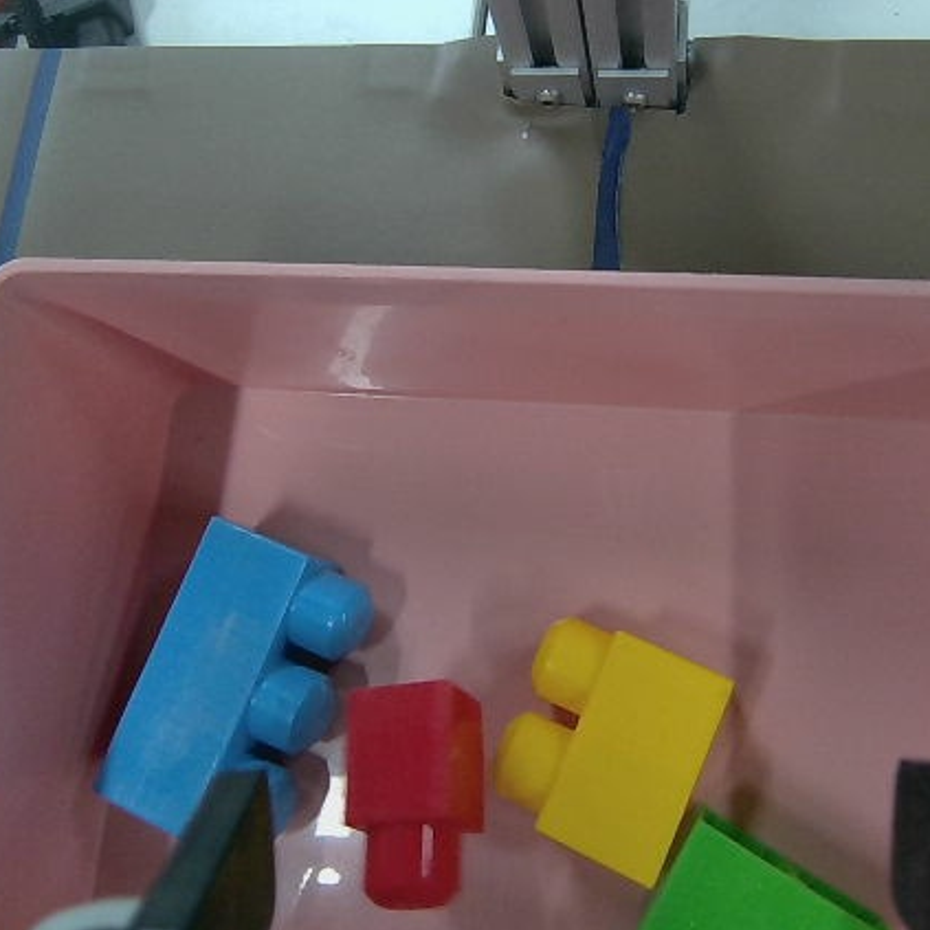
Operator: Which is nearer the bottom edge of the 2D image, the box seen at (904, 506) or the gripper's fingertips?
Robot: The gripper's fingertips are closer to the bottom edge than the box seen at (904, 506).
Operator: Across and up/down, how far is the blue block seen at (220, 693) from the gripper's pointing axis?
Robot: It's 10.1 cm to the left and 4.4 cm down.
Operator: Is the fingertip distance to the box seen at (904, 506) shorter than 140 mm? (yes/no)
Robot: no
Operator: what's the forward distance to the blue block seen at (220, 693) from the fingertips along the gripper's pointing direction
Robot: The blue block seen at (220, 693): 15.5 cm.
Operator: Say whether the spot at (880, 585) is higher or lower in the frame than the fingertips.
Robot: In the frame, the spot at (880, 585) appears higher than the fingertips.
